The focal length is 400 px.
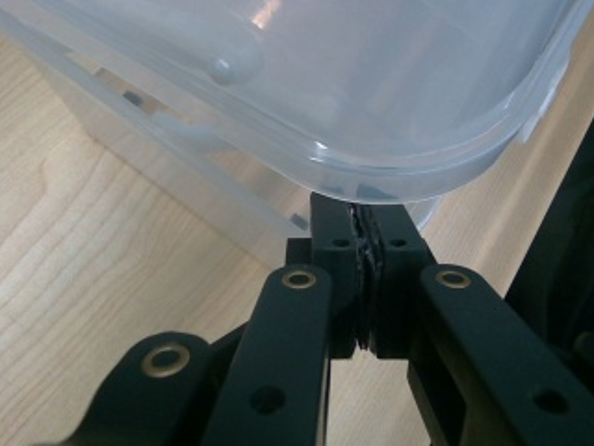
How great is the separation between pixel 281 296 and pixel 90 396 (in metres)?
0.173

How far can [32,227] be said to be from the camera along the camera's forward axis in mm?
214

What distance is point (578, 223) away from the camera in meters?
0.284

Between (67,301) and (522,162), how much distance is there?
288 millimetres

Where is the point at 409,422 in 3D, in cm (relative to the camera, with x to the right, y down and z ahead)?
(6.1, 10.9, 21.5)

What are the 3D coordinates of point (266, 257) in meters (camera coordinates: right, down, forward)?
(-0.016, 0.019, 0.220)

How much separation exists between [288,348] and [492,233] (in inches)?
9.02

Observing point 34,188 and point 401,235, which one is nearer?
point 401,235

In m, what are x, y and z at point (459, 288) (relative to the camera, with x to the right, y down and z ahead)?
(0.030, 0.012, 0.072)

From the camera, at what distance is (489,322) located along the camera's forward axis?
0.205 feet

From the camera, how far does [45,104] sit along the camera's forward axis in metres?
0.231

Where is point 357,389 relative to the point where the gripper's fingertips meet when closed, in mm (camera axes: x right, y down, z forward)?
(16, 88, 104)

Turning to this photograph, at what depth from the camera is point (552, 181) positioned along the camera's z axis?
267mm

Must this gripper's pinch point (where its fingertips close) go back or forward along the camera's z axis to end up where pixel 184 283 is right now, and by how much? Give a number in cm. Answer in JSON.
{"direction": "forward", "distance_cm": 10.6}

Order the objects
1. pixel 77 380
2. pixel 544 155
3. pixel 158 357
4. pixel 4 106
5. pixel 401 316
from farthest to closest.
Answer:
pixel 544 155
pixel 4 106
pixel 77 380
pixel 401 316
pixel 158 357

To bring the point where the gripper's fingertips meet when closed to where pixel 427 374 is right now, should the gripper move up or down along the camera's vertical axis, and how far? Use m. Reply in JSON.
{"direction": "down", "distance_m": 0.027}

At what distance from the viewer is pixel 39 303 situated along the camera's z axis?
0.205 m

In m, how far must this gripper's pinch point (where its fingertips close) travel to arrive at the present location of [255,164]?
0.138

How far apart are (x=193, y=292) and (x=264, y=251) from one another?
43mm

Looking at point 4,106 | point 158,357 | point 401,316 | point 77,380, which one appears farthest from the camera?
point 4,106

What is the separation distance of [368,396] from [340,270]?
15.7cm

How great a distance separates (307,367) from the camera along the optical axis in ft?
0.185

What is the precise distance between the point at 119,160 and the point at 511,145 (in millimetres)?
251

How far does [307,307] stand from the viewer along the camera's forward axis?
0.070 meters

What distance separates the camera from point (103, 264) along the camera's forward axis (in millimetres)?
214

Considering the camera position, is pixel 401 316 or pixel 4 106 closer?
pixel 401 316

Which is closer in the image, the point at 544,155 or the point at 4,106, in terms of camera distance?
the point at 4,106
